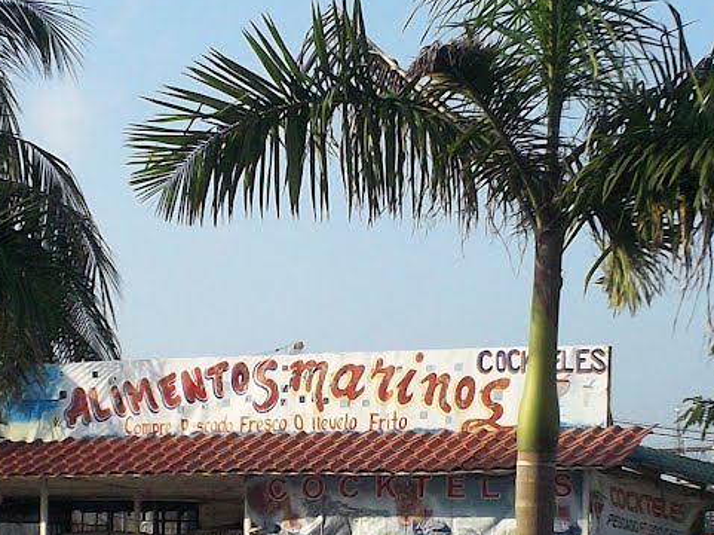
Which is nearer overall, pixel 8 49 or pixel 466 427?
pixel 466 427

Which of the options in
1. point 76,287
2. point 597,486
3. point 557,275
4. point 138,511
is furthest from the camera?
point 138,511

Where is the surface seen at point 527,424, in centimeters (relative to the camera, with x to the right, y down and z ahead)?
(76, 70, 793)

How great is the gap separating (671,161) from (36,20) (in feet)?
55.3

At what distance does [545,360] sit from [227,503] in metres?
15.8

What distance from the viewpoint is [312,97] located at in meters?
8.61

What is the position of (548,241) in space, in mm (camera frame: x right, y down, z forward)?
(888, -119, 8326)

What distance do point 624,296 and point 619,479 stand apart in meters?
10.2

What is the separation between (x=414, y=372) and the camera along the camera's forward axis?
1962 centimetres

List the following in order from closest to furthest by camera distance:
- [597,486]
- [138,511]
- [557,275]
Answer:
[557,275], [597,486], [138,511]

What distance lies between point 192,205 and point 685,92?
2.37 m

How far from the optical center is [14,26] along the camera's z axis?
23.4 m

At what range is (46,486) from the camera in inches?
818

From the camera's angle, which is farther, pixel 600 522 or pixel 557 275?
pixel 600 522

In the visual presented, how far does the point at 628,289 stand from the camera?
9107 mm

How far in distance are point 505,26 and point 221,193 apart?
1561 millimetres

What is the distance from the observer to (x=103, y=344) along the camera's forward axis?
997 inches

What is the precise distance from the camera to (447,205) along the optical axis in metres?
8.96

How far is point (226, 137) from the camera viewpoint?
28.1ft

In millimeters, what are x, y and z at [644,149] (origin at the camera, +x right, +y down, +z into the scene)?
(1285, -524, 8050)

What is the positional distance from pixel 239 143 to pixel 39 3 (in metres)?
15.7

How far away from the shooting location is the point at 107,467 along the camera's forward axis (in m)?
20.0

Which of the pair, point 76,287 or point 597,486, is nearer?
point 76,287
